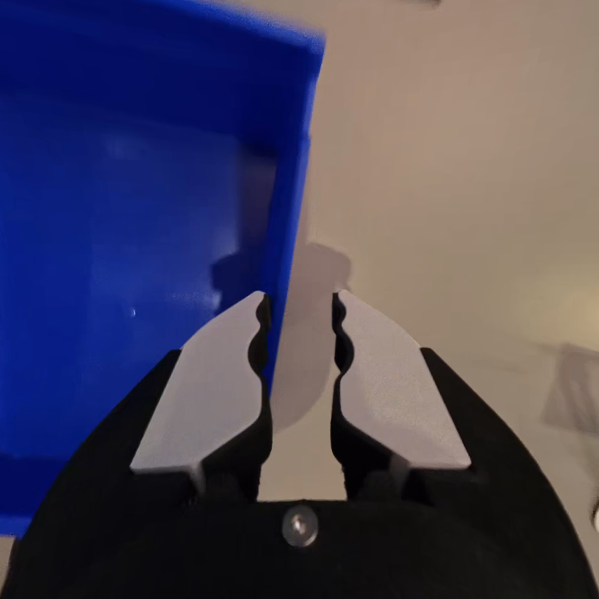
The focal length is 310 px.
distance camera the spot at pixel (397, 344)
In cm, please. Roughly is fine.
10 centimetres
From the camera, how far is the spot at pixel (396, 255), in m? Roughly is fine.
0.24 metres
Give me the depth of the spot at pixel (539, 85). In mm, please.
224 millimetres
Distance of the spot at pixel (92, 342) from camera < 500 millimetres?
yes
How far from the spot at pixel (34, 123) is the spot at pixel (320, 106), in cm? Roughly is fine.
19 centimetres
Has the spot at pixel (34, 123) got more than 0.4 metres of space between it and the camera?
no
